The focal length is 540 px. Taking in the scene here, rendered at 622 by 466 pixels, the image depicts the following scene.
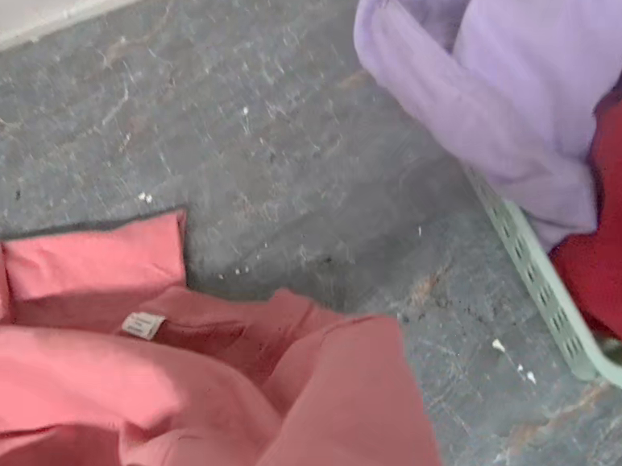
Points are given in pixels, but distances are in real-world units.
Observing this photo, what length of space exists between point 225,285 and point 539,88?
0.808 ft

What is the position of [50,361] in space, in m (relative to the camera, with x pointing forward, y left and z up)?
(0.339, 0.167, -0.076)

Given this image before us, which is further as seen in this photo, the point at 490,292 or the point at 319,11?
the point at 319,11

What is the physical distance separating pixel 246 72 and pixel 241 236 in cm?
14.3

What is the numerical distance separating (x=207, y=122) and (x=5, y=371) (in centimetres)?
23.4

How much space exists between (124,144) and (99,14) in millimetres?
155

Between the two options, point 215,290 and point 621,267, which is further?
point 215,290

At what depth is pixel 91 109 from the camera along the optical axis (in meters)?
0.491

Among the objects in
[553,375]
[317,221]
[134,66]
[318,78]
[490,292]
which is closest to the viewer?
[553,375]

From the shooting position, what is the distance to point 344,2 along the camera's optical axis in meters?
0.467

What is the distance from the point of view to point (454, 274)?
1.226 feet

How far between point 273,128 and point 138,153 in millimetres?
122

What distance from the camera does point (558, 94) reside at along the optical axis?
0.872 ft

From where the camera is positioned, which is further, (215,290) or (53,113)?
(53,113)

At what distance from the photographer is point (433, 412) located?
350 mm

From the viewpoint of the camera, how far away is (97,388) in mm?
325

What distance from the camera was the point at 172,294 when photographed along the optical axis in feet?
1.293

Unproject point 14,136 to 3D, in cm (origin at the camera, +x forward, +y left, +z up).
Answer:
(50.1, 28.8, 8.8)

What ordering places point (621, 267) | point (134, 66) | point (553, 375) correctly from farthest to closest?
point (134, 66)
point (553, 375)
point (621, 267)

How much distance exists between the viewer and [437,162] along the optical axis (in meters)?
0.402

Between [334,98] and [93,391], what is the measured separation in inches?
10.55

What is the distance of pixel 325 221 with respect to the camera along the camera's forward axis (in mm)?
406

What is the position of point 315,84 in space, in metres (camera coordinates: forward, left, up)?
(0.446, -0.001, 0.117)
